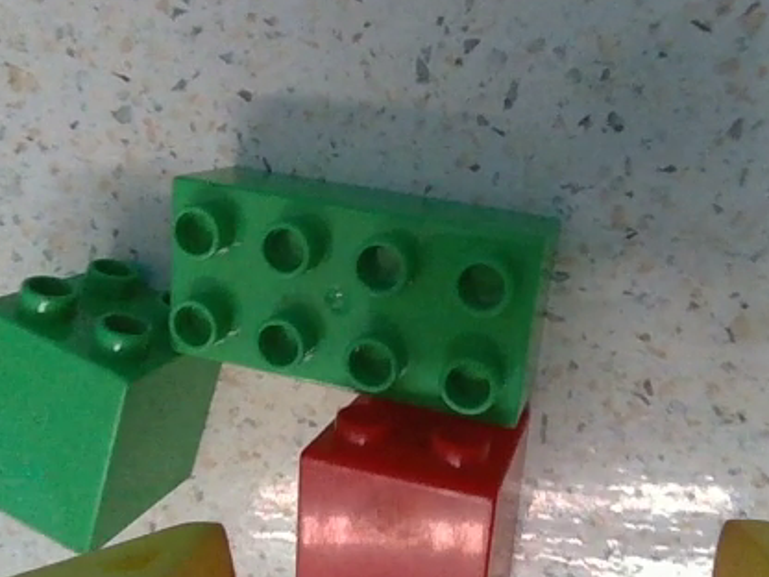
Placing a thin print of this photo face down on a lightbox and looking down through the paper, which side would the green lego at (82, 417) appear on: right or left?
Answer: Right
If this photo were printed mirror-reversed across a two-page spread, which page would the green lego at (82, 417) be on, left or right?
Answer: Right
